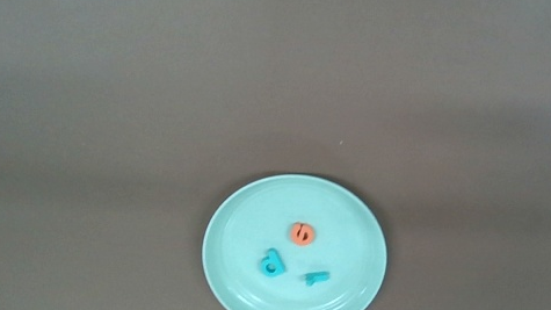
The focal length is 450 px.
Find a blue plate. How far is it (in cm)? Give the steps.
Pixel: (295, 247)
Edges: (202, 255), (385, 255)
Size in the image = 385 - 202 = 183 px
True size ≈ 19.8 cm
Distance from the camera = focal length × true size / size in the image = 450 × 19.8 / 183 = 48.7 cm
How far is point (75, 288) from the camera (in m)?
0.524
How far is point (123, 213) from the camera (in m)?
0.489
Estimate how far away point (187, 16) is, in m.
0.417
